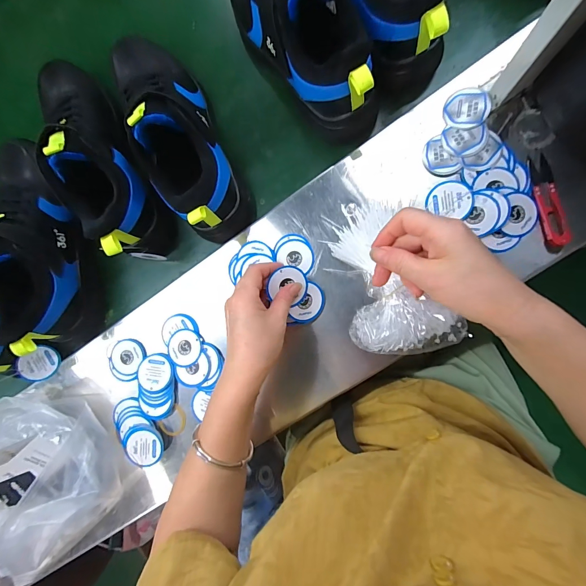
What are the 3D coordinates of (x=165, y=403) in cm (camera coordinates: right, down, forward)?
(-17.0, 14.6, 42.8)

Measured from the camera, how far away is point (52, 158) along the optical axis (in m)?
0.35

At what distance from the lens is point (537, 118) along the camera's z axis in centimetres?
37.1

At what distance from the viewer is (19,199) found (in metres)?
0.42

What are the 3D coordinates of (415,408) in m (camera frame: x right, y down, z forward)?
(0.147, 0.139, 0.394)

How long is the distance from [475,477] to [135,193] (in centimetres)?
45.0

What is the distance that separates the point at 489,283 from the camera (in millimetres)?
242

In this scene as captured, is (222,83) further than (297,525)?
Yes

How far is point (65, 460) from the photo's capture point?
39.0 cm

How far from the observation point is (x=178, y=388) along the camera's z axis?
428 mm

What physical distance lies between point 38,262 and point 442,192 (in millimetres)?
493

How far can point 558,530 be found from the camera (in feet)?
0.67

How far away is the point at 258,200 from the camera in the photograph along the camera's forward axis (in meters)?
0.45

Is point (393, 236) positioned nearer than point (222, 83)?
Yes

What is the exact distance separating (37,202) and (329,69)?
15.92 inches

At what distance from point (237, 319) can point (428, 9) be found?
35.2 cm

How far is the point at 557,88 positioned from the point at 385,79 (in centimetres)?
17.9

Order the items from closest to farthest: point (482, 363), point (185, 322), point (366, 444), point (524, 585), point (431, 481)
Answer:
point (524, 585)
point (431, 481)
point (366, 444)
point (185, 322)
point (482, 363)

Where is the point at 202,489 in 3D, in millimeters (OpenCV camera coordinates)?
(-89, 192, 316)

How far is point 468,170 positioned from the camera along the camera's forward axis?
37.7 centimetres

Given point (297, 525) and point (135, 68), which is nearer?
point (297, 525)

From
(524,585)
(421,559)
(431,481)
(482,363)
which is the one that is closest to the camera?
(524,585)

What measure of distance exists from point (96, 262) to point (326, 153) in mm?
355
